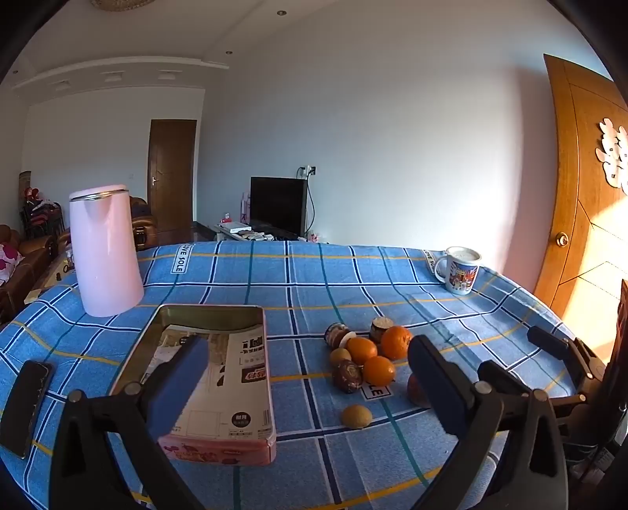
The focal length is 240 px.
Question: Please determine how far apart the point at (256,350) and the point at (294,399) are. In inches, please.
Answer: My estimate is 3.4 inches.

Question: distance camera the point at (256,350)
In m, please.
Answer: It's 0.288 metres away.

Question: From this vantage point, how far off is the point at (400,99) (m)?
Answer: It's roughly 1.132 metres from the lens.

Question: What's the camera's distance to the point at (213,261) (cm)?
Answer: 48.3 centimetres or so.

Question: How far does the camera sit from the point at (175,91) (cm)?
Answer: 290.4 centimetres.

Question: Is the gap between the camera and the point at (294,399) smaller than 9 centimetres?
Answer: no

